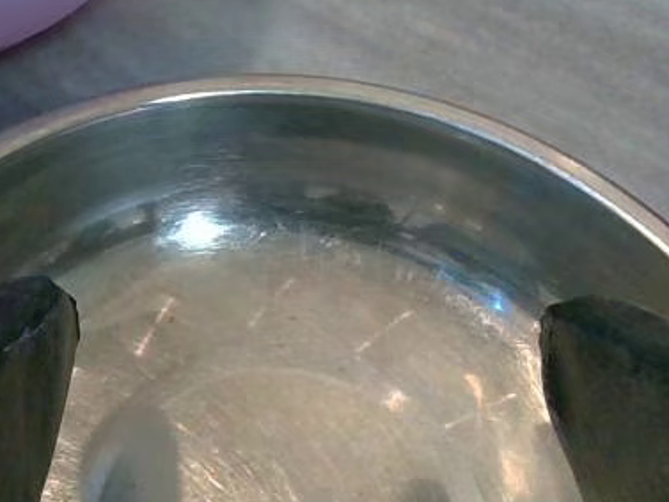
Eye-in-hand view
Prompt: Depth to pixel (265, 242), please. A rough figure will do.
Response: Approx. 6 inches

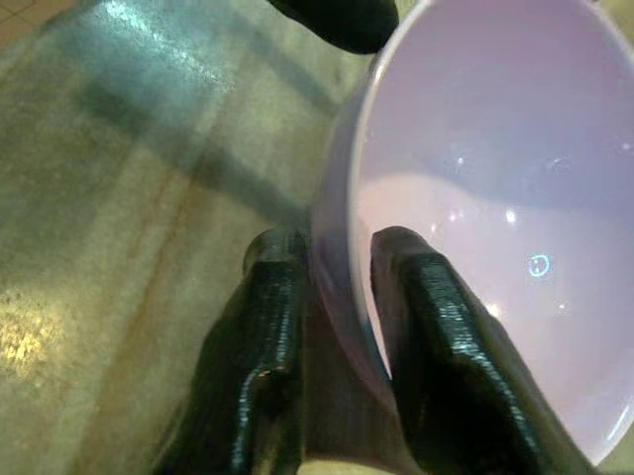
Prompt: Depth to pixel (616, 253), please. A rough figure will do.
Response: Approx. 6 inches

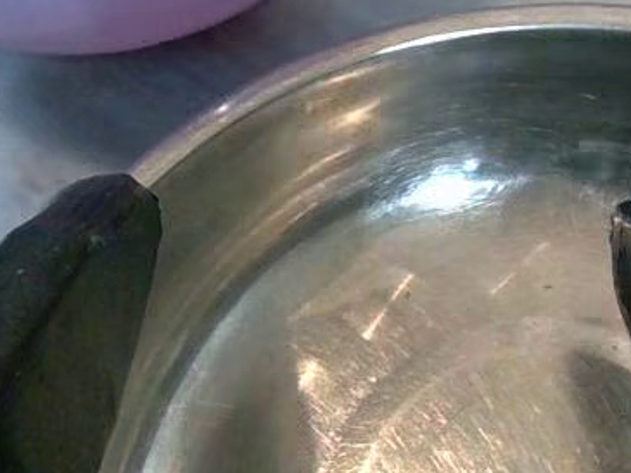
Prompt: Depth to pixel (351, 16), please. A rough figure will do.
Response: Approx. 6 inches

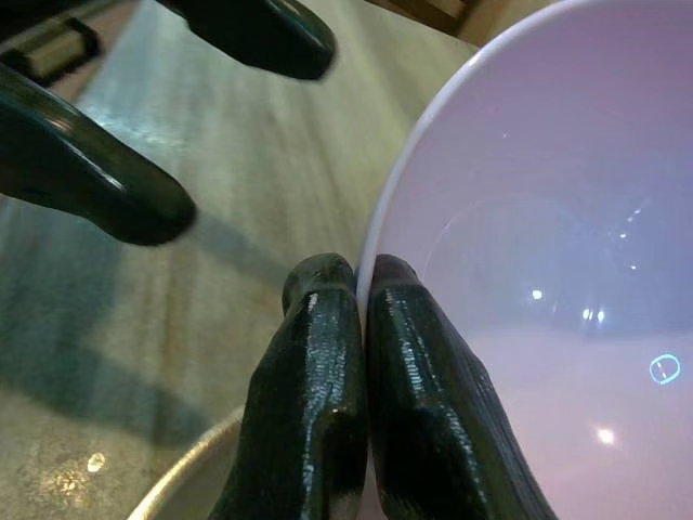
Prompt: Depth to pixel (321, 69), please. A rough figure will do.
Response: Approx. 6 inches

